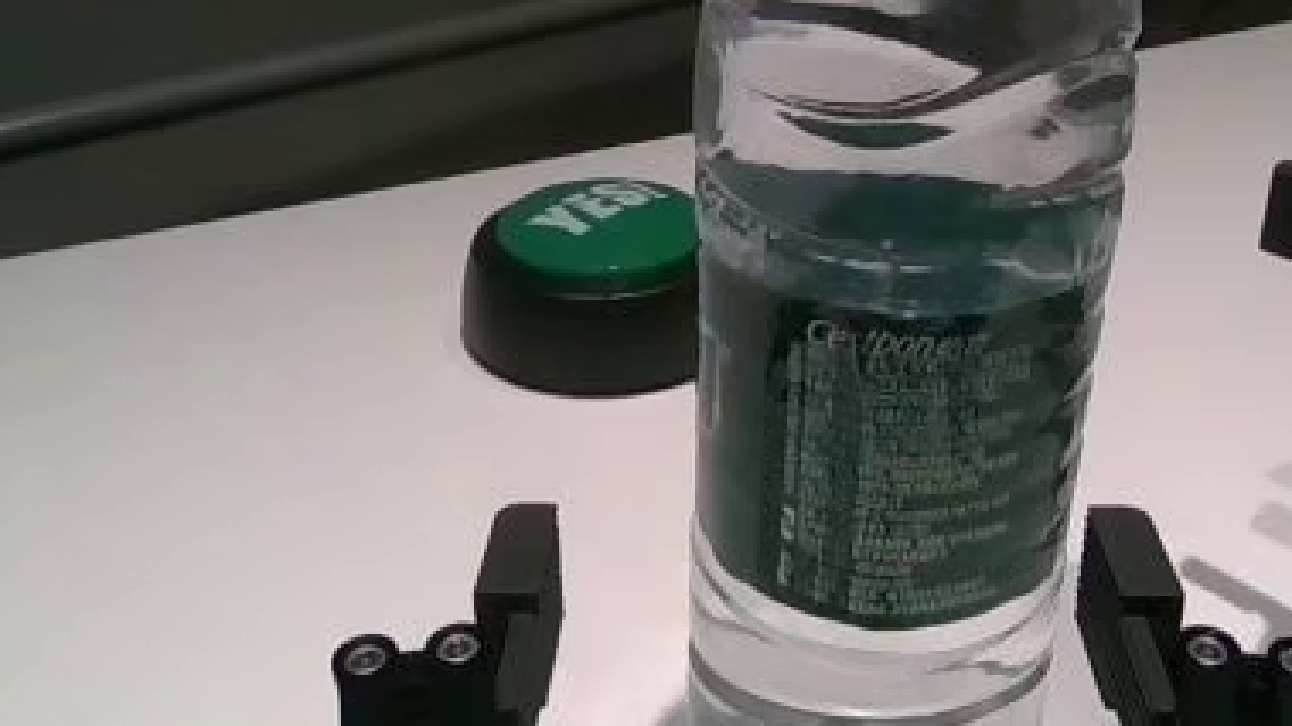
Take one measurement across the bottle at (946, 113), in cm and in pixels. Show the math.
True size ≈ 6.2 cm
Endpoints: (693, 108), (1132, 118)
Size in the image = √((1132 − 693)² + (118 − 108)²) = 439 px
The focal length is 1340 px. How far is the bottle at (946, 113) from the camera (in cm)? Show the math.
Depth = focal length × true size ÷ size in the image = 1340 × 6.2 ÷ 439 = 18.9 cm
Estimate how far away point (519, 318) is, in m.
0.38
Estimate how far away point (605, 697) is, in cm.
27.8
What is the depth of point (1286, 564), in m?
0.33
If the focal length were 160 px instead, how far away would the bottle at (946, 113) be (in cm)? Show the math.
Depth = focal length × true size ÷ size in the image = 160 × 6.2 ÷ 439 = 2.3 cm
